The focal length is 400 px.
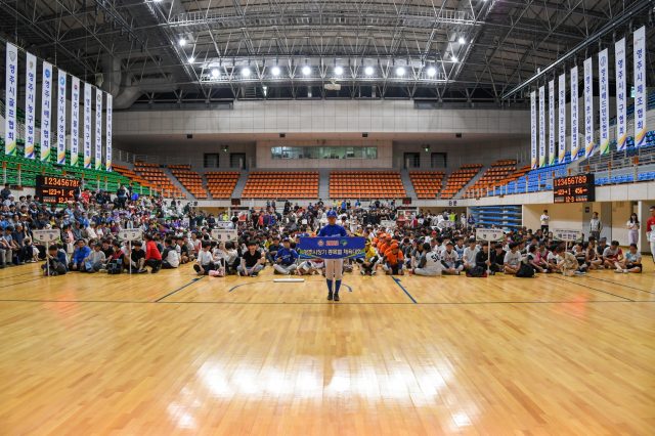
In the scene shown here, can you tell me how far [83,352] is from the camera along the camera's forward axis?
4.83 metres

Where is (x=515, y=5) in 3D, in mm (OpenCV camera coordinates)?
(10229, -11567, 21812)

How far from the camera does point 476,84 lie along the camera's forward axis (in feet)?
109

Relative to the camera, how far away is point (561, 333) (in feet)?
18.5

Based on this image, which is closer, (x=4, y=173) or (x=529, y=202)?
(x=4, y=173)

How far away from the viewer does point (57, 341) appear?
5.26 metres

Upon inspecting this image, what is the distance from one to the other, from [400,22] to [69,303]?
2366cm

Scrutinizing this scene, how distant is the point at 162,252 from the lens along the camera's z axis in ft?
43.4

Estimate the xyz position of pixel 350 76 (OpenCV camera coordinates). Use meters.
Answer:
(1.84, -11.30, 31.92)

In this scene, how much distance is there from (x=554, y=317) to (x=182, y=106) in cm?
3524

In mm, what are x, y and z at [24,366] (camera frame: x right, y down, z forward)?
(-3303, 1621, 4359)

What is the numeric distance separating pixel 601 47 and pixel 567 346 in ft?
76.8

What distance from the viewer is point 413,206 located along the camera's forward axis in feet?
110

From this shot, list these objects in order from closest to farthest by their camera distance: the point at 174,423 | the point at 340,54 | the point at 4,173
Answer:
the point at 174,423, the point at 4,173, the point at 340,54

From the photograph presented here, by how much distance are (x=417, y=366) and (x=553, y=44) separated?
29682mm

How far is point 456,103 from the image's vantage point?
113 feet

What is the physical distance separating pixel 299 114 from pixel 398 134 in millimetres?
8895

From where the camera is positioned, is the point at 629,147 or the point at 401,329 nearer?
the point at 401,329

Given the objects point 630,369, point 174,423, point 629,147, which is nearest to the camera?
point 174,423

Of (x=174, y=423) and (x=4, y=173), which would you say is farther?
(x=4, y=173)

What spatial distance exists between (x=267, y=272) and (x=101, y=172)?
21.8 meters

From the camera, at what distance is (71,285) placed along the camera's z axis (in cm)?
954

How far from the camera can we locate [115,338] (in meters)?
5.40
